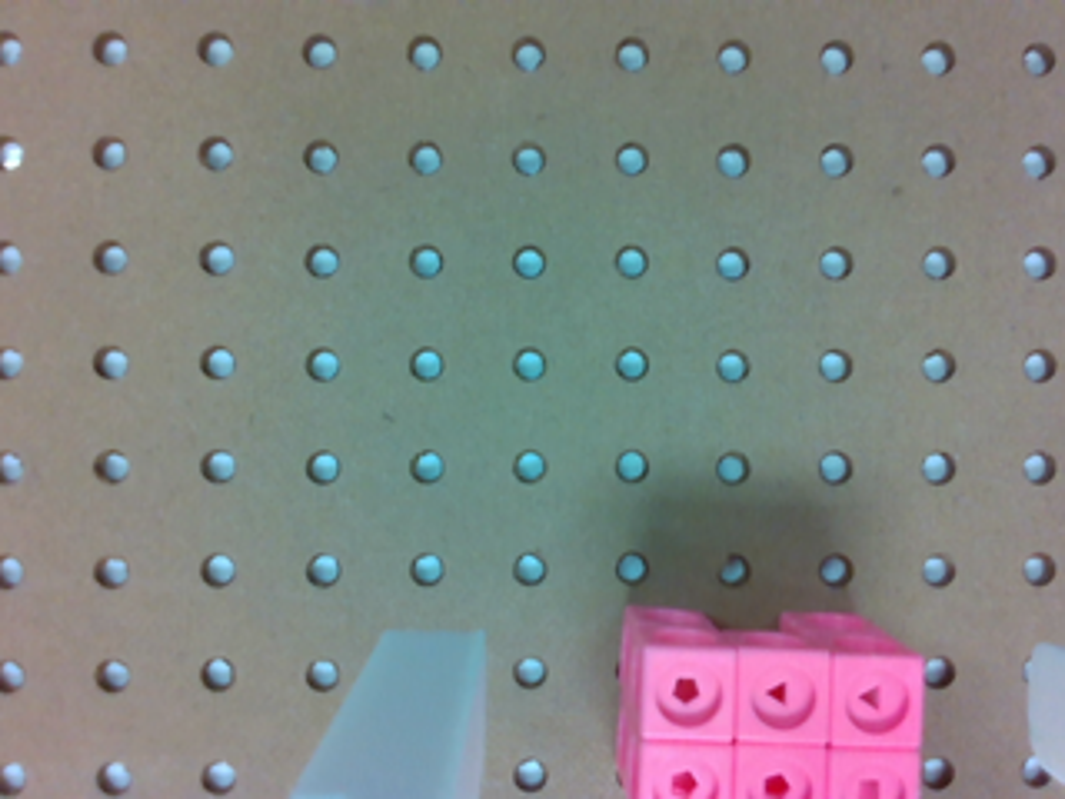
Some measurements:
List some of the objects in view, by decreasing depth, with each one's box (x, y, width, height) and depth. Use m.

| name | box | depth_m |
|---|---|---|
| pink plastic cube block | [622, 626, 114, 116] | 0.222 |
| pink plastic cube block | [829, 636, 96, 113] | 0.215 |
| pink plastic cube block | [736, 633, 96, 113] | 0.215 |

